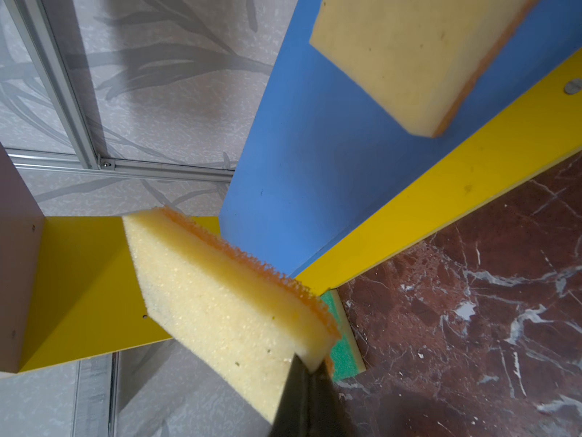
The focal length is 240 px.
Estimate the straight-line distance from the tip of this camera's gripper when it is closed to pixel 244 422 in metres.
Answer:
0.741

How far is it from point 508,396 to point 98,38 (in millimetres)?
635

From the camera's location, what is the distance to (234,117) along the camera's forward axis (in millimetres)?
569

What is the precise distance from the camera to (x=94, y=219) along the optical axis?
0.414 meters

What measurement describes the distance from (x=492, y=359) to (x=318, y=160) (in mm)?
229

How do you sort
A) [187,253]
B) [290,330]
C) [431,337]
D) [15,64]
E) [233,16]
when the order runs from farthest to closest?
[15,64], [233,16], [431,337], [187,253], [290,330]

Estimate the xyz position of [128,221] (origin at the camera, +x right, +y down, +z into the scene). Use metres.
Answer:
(-0.080, 0.002, 0.127)

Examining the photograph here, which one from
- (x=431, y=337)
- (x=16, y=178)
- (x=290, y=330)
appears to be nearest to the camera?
(x=290, y=330)

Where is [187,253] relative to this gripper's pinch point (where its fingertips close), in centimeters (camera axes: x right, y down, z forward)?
(-4.9, -3.7, 1.6)

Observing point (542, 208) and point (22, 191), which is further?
point (22, 191)

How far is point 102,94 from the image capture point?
469 mm

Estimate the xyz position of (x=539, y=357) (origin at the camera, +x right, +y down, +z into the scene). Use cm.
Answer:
(19.9, 10.4, 18.3)

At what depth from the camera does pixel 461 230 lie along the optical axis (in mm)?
234

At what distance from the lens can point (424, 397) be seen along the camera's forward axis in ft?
0.882

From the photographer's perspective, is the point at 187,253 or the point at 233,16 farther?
the point at 233,16

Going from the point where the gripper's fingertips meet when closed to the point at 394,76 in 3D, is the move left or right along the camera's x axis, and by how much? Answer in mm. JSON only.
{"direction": "right", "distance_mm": 44}

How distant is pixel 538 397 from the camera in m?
0.183

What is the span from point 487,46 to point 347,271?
0.308 metres

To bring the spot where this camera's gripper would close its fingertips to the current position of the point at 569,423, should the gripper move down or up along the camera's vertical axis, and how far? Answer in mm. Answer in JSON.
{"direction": "down", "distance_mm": 91}

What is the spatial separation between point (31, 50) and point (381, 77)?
0.461m

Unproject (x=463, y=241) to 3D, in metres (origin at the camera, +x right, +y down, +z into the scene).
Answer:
(0.172, 0.021, 0.232)

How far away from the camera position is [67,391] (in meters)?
0.531

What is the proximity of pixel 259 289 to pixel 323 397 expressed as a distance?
4.0 cm

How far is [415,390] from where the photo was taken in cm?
27.9

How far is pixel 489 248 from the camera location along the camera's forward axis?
214 mm

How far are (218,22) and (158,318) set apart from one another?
0.396 m

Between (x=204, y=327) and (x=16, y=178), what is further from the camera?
(x=16, y=178)
